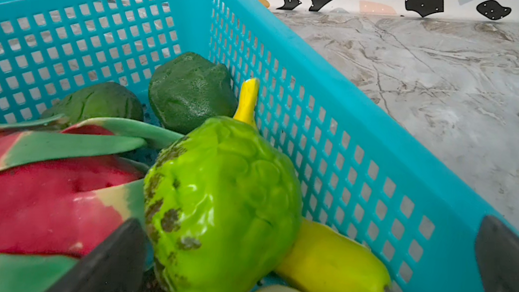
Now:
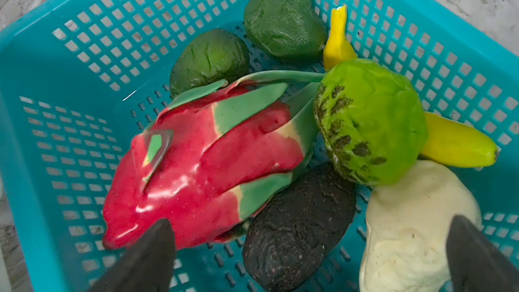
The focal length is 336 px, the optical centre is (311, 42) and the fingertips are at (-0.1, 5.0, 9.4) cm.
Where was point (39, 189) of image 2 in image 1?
out of view
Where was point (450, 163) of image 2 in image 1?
out of view
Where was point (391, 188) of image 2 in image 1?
out of view
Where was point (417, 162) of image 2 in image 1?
[274, 285]
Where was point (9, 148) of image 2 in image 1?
out of view
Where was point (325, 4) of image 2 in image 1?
[242, 79]
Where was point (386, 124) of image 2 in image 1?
[213, 188]
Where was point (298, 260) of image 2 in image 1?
out of view
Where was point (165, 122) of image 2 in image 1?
out of view
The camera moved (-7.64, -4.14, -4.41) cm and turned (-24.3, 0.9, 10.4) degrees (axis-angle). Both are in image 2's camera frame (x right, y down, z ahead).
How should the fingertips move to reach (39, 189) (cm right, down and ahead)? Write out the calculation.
In image 1: out of view, so can't triangulate
Depth: about 19.0 cm
Right of the camera: about -15.5 cm
Down from the camera: about 7.8 cm
From the fingertips = (right, down, depth) - fingertips = (-15.5, 7.8, 19.0) - (-0.1, 5.0, 9.4) = (-15.4, 2.8, 9.6) cm
Between the fingers? no
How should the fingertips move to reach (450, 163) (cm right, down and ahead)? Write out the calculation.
In image 1: out of view, so can't triangulate
Depth: about 22.5 cm
Right of the camera: about 9.3 cm
Down from the camera: about 7.6 cm
From the fingertips = (right, down, depth) - fingertips = (9.3, 7.6, 22.5) - (-0.1, 5.0, 9.4) = (9.4, 2.6, 13.1) cm
Between the fingers? no
